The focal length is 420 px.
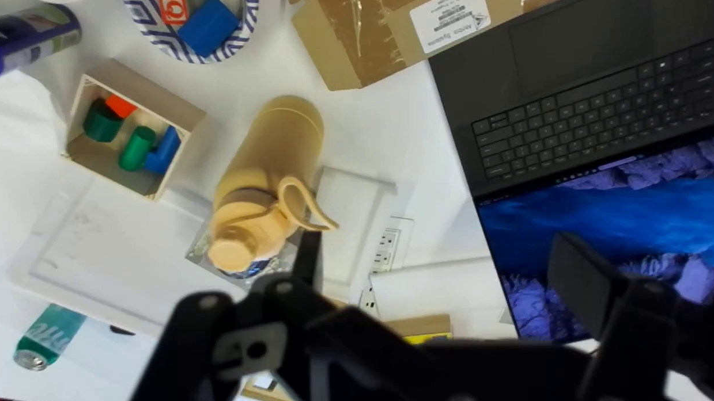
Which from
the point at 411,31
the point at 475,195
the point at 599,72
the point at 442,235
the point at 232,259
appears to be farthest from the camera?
the point at 442,235

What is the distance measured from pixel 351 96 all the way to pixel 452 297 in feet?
1.322

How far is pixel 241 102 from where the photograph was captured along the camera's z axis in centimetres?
55.7

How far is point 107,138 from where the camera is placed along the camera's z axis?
579mm

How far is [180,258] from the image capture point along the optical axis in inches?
26.27

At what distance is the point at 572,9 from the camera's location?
478 millimetres

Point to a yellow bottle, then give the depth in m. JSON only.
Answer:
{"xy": [271, 145], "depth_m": 0.442}

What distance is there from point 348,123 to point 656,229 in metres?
0.424

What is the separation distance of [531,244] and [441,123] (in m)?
0.207

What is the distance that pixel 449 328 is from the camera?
0.768 metres

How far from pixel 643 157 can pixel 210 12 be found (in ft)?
1.925

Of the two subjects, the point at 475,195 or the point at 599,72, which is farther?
the point at 475,195

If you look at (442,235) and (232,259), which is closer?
(232,259)

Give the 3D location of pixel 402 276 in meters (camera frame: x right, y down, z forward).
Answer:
(0.077, 0.130, 0.719)

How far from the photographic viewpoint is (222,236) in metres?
0.366

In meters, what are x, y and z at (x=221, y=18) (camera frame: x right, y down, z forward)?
(-0.155, -0.207, 0.480)

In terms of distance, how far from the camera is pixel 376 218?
0.620 meters

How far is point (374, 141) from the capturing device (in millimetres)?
579
